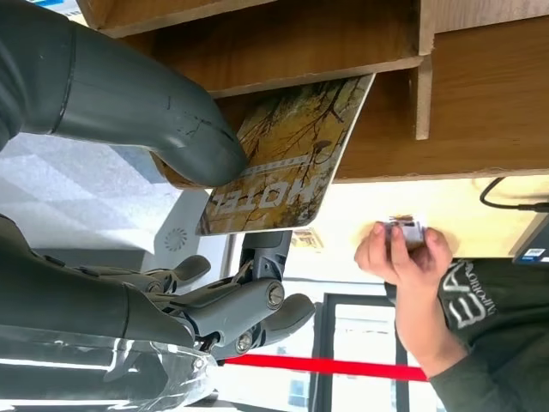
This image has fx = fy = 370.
Q: Which is farther from the spot the photo was taken from, point [304, 384] or point [405, 194]?
A: point [304, 384]
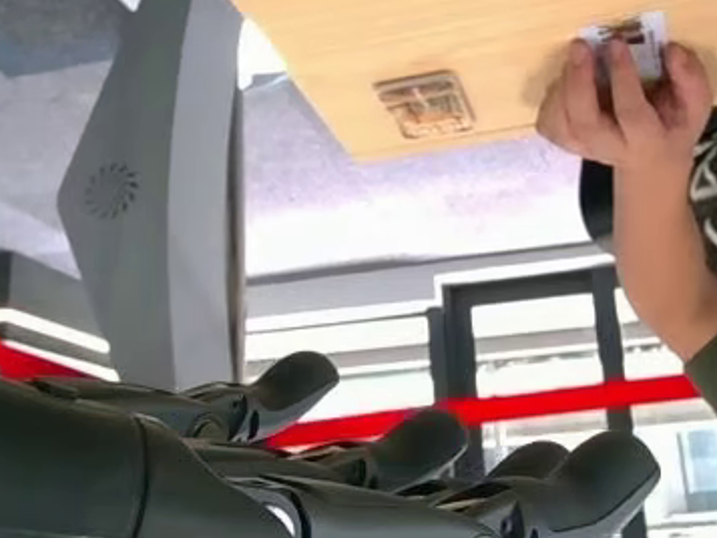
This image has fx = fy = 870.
Q: Which is farther from the spot the photo was taken from, the small pale card at [637, 37] or point [511, 231]?
A: point [511, 231]
